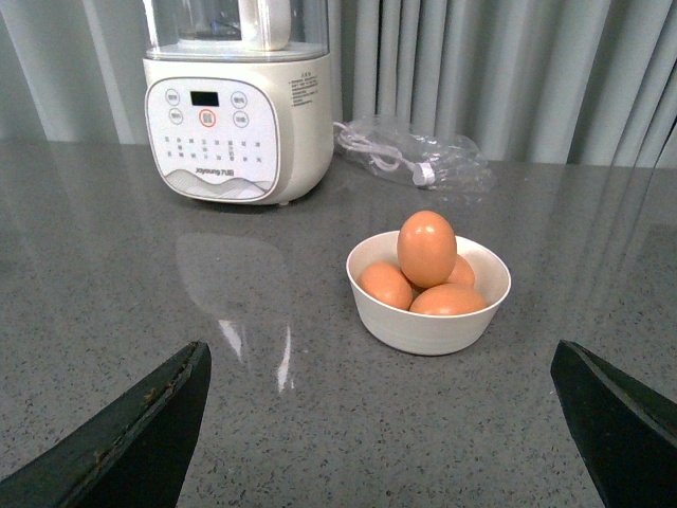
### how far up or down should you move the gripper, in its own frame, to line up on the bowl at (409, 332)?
11.1 cm down.

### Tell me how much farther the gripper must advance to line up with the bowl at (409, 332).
14.1 cm.

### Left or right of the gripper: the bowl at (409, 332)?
Right.

